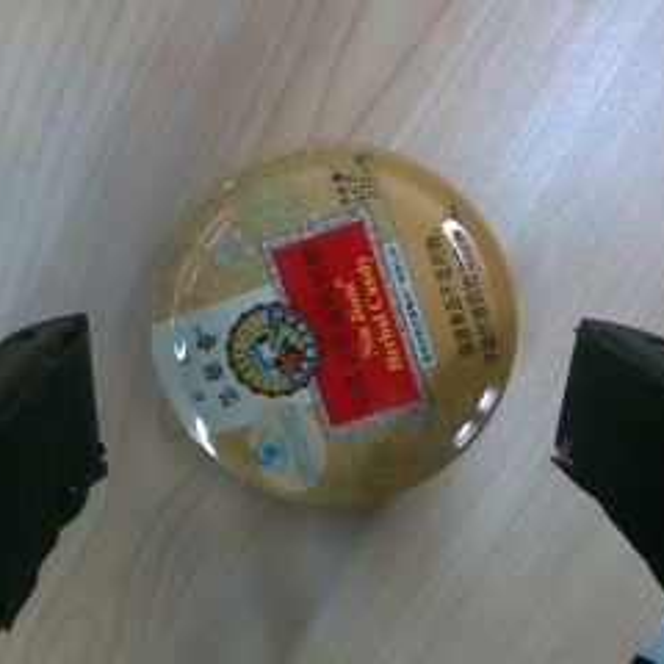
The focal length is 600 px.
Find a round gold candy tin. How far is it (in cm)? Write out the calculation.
Position in the image: (336, 316)
Opposite edges: (208, 451), (462, 197)
Span in pixels = sqrt((462 - 208)^2 + (451 - 197)^2) = 359 px
Physical span ≈ 6.9 cm
Depth = focal length * physical span / span in pixels = 600 * 6.9 / 359 = 11.5 cm
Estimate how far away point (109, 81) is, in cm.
13.3
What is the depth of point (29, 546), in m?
0.076
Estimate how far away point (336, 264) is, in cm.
11.4
